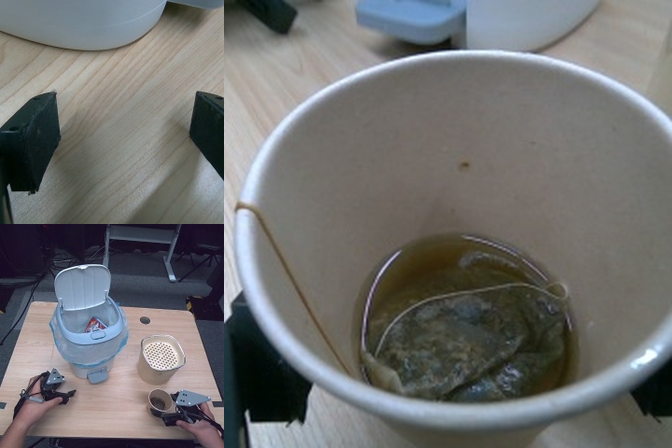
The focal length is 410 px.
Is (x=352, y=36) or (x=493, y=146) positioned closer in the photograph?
(x=493, y=146)

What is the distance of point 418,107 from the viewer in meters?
0.093

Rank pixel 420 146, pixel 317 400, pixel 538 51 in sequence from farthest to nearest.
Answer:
pixel 538 51 → pixel 317 400 → pixel 420 146

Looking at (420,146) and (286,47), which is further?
(286,47)

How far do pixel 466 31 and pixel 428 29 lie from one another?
0.030 metres

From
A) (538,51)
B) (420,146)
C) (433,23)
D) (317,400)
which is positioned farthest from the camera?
(538,51)

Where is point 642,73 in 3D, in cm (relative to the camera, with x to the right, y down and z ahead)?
(11.9, -9.2, 25.4)

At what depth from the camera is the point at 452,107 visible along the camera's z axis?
0.310ft

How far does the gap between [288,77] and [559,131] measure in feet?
0.731

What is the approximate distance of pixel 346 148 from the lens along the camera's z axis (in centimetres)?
8.9

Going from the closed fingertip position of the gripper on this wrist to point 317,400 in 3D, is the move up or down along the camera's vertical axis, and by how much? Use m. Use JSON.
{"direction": "down", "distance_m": 0.047}

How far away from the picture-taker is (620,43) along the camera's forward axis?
0.919ft

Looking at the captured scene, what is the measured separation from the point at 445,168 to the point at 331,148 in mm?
32

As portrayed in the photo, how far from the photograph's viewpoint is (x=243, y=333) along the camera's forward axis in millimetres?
67

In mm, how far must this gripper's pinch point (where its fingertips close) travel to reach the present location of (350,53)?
218

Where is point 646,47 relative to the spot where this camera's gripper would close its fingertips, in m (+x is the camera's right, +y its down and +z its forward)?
(0.129, -0.123, 0.163)

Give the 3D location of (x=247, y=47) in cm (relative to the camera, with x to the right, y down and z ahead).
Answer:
(-14.6, -12.8, 28.5)

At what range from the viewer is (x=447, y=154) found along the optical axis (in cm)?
10.3

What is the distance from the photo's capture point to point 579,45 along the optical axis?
27.9cm

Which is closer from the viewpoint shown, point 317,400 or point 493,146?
point 493,146

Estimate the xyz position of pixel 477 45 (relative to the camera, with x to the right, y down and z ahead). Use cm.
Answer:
(1.8, -11.4, 25.9)

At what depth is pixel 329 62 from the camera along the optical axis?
268 millimetres

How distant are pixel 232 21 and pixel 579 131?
0.336 meters

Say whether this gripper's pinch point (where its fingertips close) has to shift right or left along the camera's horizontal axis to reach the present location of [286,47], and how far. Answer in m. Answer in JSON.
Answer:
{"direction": "left", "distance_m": 0.118}

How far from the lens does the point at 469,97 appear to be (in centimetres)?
9.3

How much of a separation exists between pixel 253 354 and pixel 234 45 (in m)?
0.296
